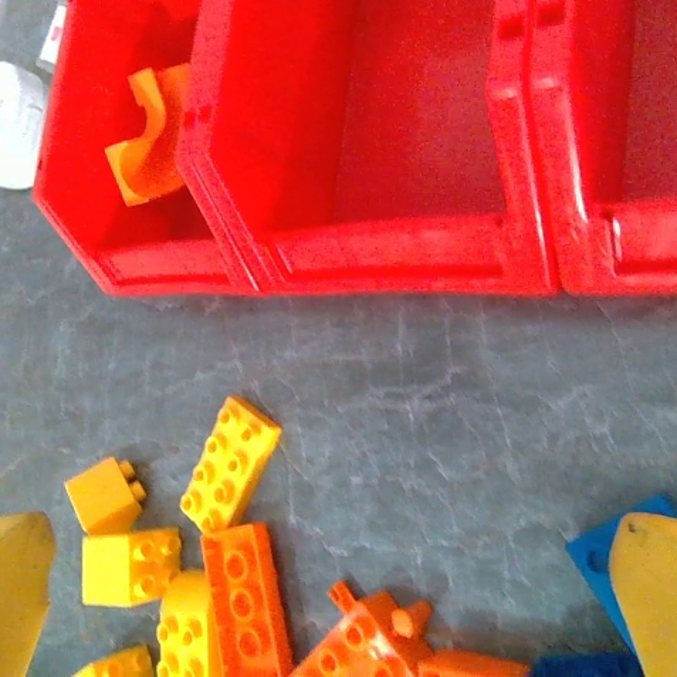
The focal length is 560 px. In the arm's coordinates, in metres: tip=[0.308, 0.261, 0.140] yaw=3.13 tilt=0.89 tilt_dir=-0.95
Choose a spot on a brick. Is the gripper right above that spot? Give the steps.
Brick: pixel (234, 461)
Going straight down, the gripper lands at: (545, 498)
Offset right in the picture ≈ -0.137 m
Offset up in the picture ≈ 0.011 m
Picture right, in the arm's axes = (cos(yaw), sin(yaw)) = (cos(3.13), sin(3.13)) = (-1.000, 0.012)
Picture up, in the arm's axes = (-sin(yaw), cos(yaw)) = (-0.012, -1.000)
Move = offset right × picture right + offset up × picture up = -0.137 × (-1.000, 0.012) + 0.011 × (-0.012, -1.000) = (0.137, -0.013) m
Target = tip + move = (0.308, 0.261) + (0.137, -0.013) = (0.445, 0.248) m
Length of the move = √(0.137² + (-0.013)²) = 0.138 m
Lined up (within 0.02 m)? 0.138 ≥ 0.02, so no
